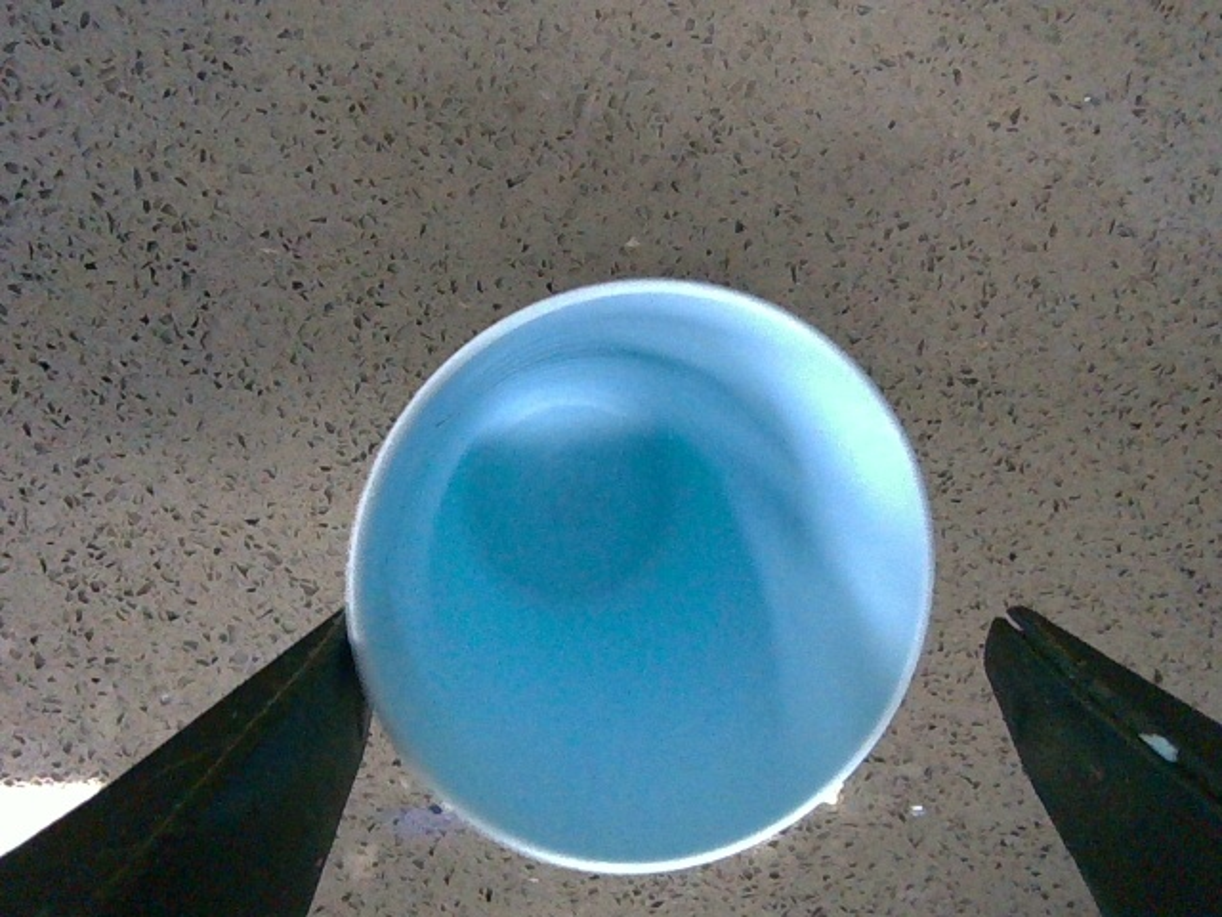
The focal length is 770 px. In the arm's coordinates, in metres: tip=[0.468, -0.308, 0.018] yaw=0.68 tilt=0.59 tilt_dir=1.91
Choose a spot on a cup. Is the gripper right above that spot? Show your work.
Cup: at (642, 553)
Going straight down, the gripper lands at: (573, 569)
Gap right in the image ≈ 0.015 m
Gap up in the image ≈ 0.004 m
Image right, in the arm's axes = (cos(yaw), sin(yaw)) = (cos(0.68), sin(0.68)) = (0.778, 0.629)
Image up, in the arm's axes = (-sin(yaw), cos(yaw)) = (-0.629, 0.778)
Move = gap right · image right + gap up · image up = 0.015 · (0.778, 0.629) + 0.004 · (-0.629, 0.778) = (0.009, 0.013) m
Goal = tip + move = (0.468, -0.308) + (0.009, 0.013) = (0.477, -0.295) m
Distance to move = √(0.009² + 0.013²) = 0.016 m
Lined up (within 0.02 m)? 0.016 < 0.02, so yes
